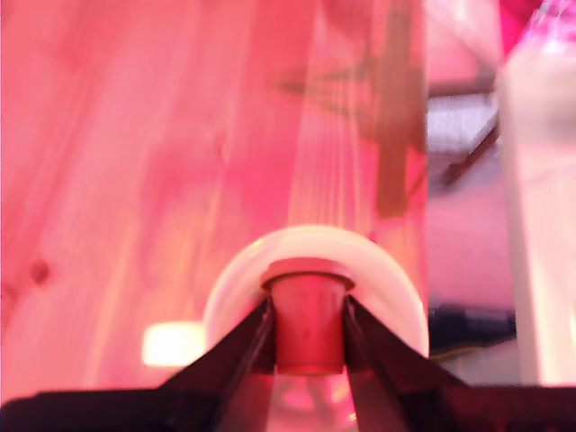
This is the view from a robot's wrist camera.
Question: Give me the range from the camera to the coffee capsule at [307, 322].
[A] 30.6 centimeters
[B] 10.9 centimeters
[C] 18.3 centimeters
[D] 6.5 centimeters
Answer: B

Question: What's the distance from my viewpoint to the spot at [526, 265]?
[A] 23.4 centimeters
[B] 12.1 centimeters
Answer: A

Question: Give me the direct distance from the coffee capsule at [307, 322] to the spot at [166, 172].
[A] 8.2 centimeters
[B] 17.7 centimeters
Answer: B

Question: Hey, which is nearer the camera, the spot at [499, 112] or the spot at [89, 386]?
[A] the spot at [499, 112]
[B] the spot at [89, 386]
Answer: B

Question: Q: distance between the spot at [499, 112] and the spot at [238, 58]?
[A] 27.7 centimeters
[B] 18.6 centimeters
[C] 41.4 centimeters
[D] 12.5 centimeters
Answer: B

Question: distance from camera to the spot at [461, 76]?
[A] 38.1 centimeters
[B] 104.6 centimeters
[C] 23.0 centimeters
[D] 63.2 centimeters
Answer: D

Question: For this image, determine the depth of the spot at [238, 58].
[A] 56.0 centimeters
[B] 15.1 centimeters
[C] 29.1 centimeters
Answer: C

